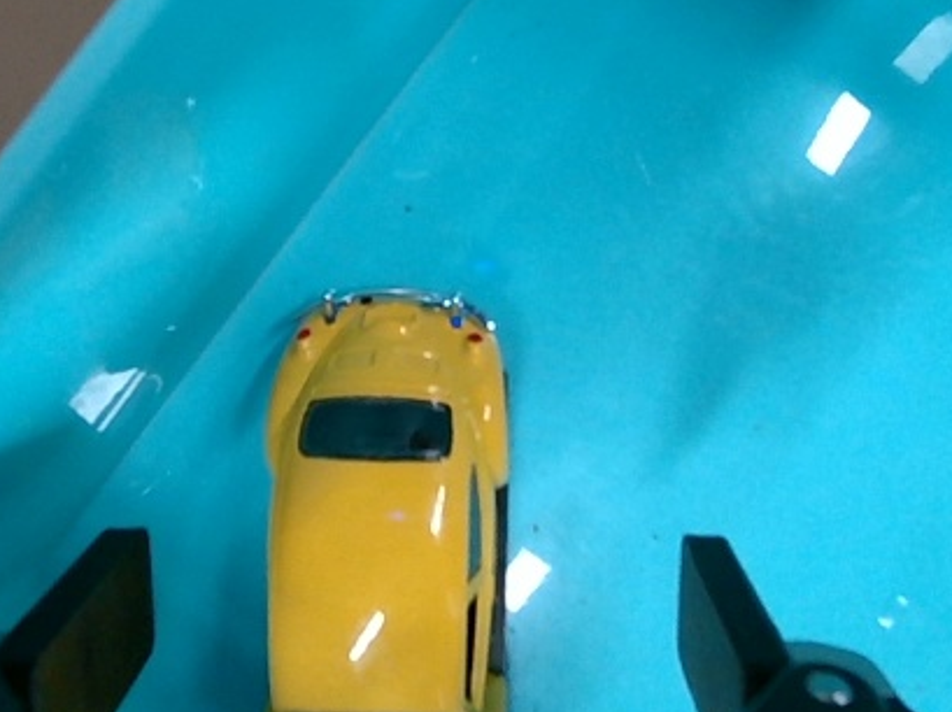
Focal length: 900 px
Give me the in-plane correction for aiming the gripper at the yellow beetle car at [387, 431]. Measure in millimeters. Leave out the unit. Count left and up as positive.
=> (5, 28)
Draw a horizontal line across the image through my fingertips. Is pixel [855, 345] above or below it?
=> above
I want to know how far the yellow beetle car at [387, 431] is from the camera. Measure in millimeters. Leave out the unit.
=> 148
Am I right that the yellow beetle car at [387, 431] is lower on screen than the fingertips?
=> no
